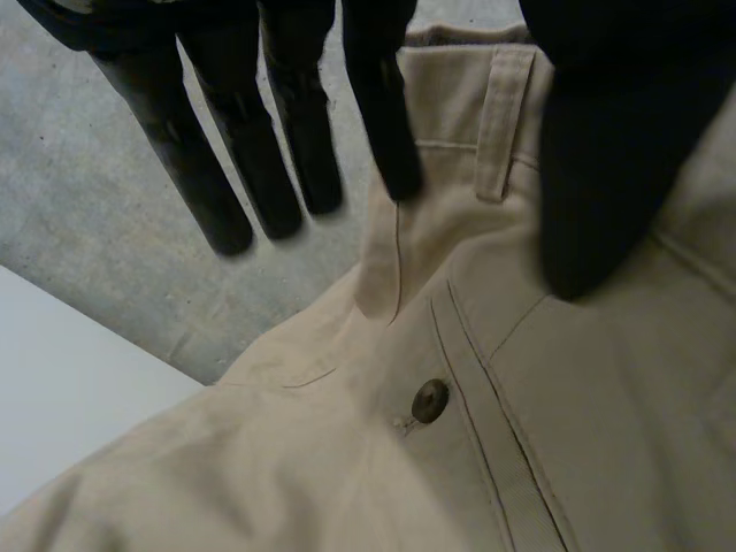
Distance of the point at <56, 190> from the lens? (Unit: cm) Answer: Approx. 42.3 centimetres.
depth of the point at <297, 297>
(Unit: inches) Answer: Approx. 19.2 inches.
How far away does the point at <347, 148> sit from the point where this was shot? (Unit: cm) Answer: Approx. 48.0 centimetres.
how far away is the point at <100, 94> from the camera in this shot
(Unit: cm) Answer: Approx. 42.2 centimetres.
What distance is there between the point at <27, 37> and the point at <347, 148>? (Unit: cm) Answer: Approx. 30.5 centimetres.
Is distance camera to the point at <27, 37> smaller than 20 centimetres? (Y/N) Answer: N.
